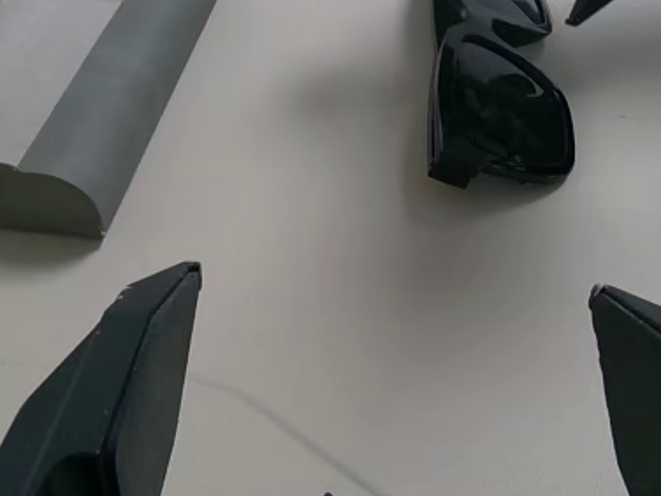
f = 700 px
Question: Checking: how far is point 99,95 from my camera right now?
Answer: 0.23m.

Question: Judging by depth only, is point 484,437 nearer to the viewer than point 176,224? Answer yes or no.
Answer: Yes.

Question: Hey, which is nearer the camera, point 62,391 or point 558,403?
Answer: Point 62,391.

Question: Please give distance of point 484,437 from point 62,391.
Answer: 0.12m.

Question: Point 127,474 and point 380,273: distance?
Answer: 0.14m.

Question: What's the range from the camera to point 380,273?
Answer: 0.21m.

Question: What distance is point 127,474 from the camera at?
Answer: 0.08m.

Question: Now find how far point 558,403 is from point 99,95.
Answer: 0.17m.

